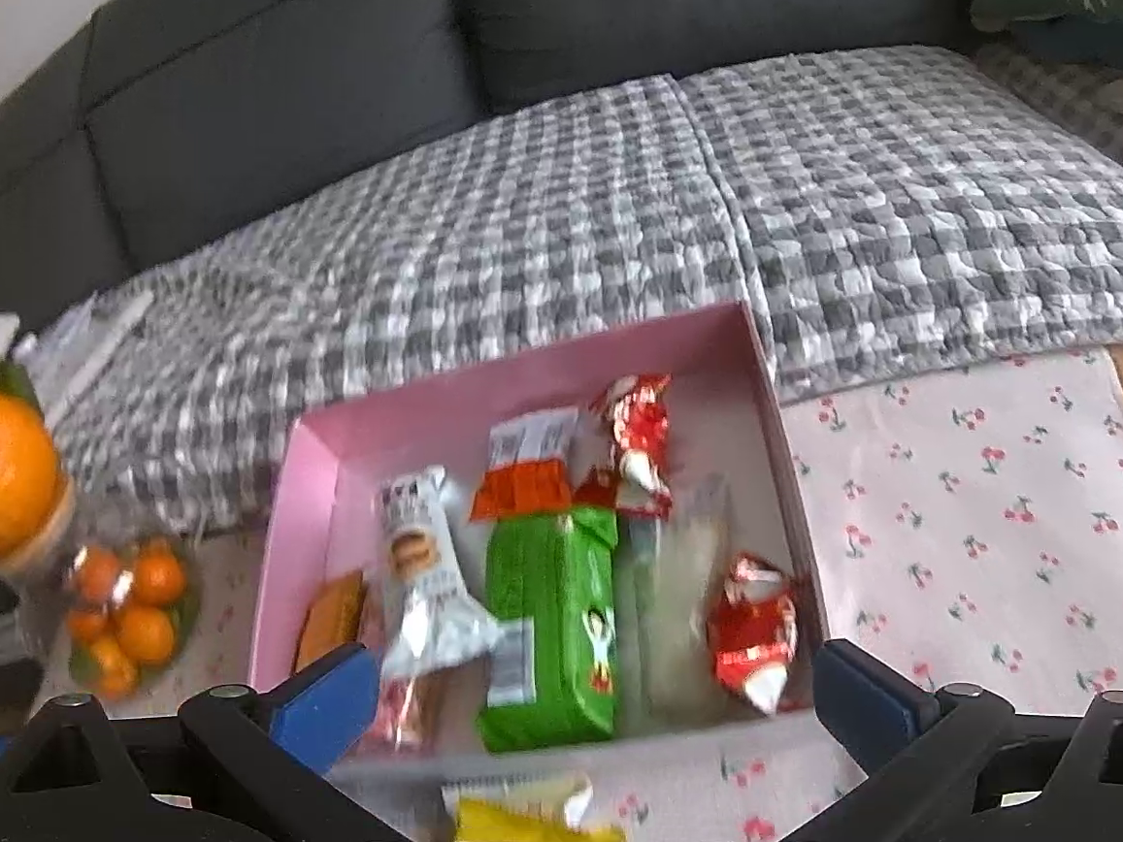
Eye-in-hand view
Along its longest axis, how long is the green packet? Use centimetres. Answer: 9.4 cm
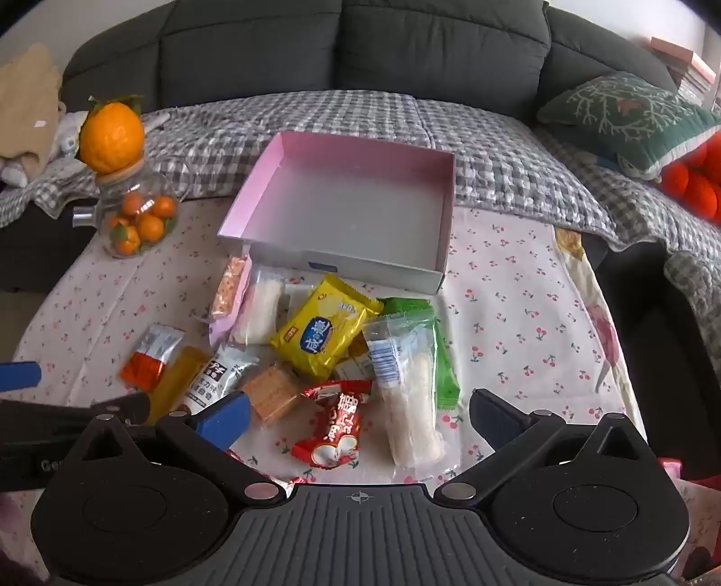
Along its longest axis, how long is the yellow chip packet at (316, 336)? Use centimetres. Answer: 8.7 cm
